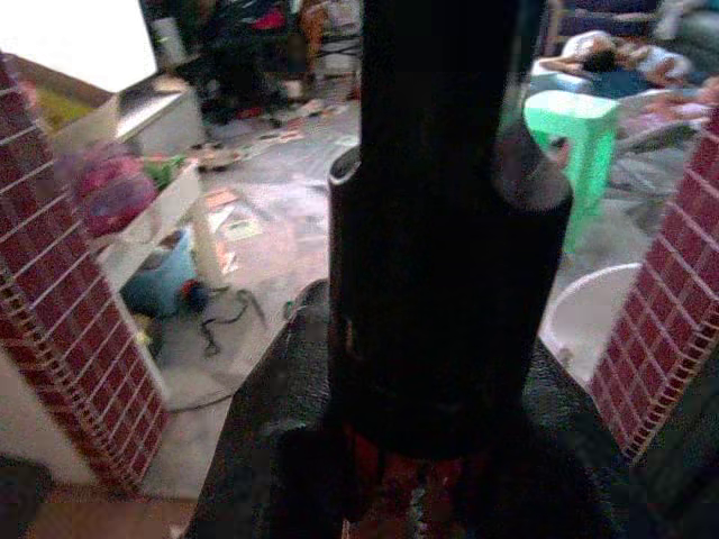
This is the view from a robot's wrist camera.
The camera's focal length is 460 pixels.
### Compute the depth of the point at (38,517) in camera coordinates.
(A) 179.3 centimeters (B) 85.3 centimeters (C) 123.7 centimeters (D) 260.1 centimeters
B

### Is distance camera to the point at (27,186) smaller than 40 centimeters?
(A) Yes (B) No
B

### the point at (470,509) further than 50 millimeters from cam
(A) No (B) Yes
B

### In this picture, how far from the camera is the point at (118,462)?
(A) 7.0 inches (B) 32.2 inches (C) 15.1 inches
B

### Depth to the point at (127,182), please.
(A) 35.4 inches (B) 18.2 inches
A

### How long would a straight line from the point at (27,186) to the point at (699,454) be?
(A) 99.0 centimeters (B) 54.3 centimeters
A

